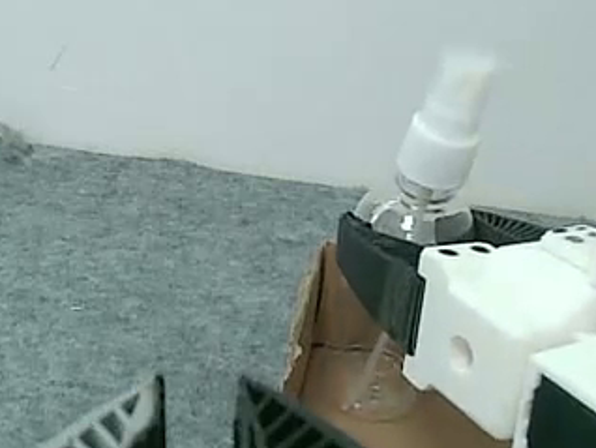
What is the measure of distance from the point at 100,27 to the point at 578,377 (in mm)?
385

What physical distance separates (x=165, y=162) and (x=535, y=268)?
1.130ft

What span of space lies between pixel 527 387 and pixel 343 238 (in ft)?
0.33

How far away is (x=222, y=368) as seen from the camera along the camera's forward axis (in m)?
0.36

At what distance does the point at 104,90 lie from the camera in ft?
1.69

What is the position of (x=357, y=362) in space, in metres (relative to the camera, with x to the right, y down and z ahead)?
(0.026, 0.061, 0.371)

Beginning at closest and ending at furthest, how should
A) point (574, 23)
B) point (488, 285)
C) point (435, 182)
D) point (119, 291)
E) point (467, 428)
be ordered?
point (488, 285)
point (435, 182)
point (467, 428)
point (119, 291)
point (574, 23)

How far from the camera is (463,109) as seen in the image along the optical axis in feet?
0.93

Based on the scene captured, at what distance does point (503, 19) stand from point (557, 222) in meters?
0.13

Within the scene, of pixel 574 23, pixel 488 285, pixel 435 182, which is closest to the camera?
pixel 488 285

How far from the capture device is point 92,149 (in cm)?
53.4

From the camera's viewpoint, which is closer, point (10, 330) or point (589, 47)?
point (10, 330)

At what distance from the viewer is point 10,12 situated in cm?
49.5

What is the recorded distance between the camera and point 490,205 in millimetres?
533

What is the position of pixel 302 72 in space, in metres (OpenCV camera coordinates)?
(0.003, -0.089, 0.500)

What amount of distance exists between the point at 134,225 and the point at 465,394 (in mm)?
280

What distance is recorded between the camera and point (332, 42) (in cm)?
48.9

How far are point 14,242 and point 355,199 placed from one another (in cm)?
20.1

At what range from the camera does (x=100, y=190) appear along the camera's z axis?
48.9 cm

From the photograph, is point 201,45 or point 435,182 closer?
point 435,182

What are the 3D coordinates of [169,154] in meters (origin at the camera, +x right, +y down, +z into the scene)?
(-0.081, -0.044, 0.533)

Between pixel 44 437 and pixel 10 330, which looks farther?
pixel 10 330

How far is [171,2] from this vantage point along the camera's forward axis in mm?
485
